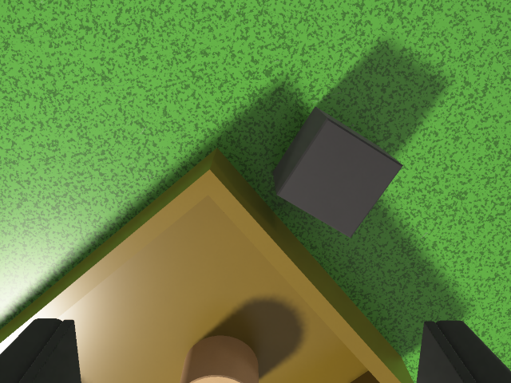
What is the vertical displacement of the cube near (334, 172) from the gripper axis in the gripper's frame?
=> 1.7 cm up
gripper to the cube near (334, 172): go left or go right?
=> right
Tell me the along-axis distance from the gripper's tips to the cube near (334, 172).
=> 9.6 cm
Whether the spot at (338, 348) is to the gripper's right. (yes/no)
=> yes
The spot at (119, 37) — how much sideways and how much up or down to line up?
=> 5.9 cm left, then 7.2 cm up
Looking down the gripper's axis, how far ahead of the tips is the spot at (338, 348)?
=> 13.3 cm
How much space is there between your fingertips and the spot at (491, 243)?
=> 18.7 cm
